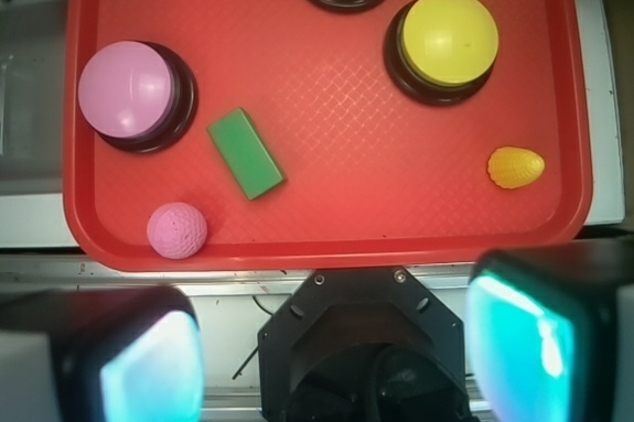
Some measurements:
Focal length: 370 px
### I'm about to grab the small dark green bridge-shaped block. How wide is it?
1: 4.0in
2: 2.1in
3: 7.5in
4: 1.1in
4

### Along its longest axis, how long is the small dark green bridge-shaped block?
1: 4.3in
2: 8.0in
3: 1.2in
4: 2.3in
4

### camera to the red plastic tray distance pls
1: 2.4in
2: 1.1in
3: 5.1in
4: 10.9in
4

